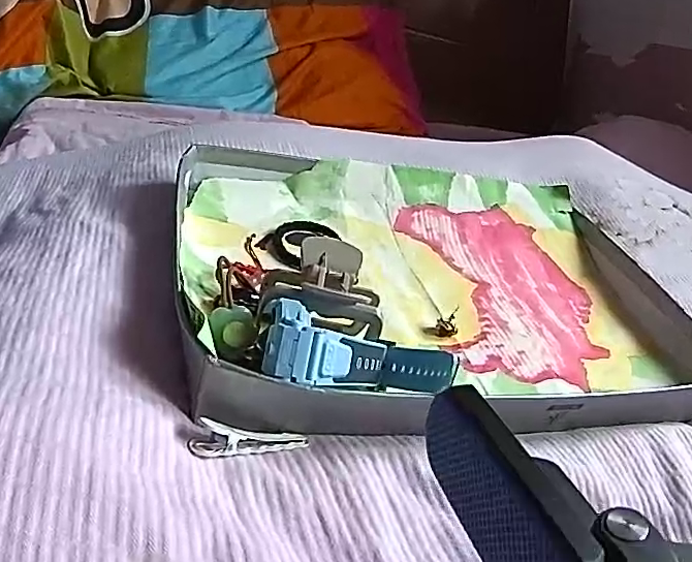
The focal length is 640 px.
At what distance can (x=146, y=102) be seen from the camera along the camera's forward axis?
3.824 ft

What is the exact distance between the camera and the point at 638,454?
30.6 centimetres

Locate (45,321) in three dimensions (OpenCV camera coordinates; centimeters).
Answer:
(-12.9, 2.0, 25.4)

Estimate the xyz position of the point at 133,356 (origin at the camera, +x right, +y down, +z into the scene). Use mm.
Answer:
(-90, 34, 261)

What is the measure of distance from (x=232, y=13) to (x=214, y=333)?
121.2 centimetres

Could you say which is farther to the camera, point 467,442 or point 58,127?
point 58,127

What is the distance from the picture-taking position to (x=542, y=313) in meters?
0.435

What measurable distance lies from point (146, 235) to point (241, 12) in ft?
3.675

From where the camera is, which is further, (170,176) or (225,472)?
(170,176)

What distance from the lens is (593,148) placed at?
706mm

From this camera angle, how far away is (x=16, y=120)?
108.5 cm

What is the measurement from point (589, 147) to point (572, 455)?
50.7cm

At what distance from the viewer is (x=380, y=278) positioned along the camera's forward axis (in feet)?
1.355

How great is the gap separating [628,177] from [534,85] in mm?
1315

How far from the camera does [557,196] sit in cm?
54.8

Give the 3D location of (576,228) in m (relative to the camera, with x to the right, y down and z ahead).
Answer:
(0.207, -0.040, 0.539)

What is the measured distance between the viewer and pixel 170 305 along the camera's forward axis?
0.996 ft

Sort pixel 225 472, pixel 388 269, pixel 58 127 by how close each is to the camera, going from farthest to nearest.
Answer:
1. pixel 58 127
2. pixel 388 269
3. pixel 225 472

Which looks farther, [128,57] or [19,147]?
[128,57]

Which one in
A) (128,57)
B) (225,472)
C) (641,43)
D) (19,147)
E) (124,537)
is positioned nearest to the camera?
(124,537)

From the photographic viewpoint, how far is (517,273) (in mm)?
474

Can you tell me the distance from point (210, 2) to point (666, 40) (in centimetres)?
119.1

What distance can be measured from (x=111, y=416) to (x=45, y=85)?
1108mm
